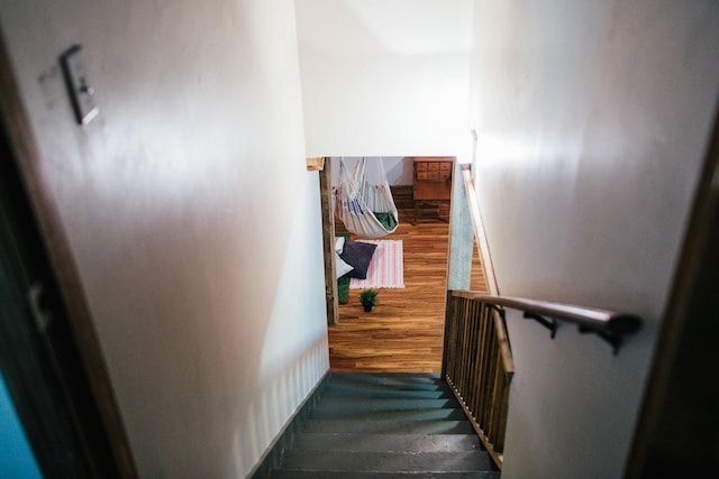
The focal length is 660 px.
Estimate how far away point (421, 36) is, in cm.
268.8
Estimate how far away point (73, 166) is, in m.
1.197
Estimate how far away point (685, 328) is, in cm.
106.9
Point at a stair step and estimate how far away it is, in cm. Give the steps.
Pixel: (385, 461)
Edges: (284, 461), (491, 461)
Apparent size = 491 - 284 = 207 px
True size ~ 72.6 cm
Depth = focal length * true size / apparent size = 660 * 72.6 / 207 = 231.5 cm
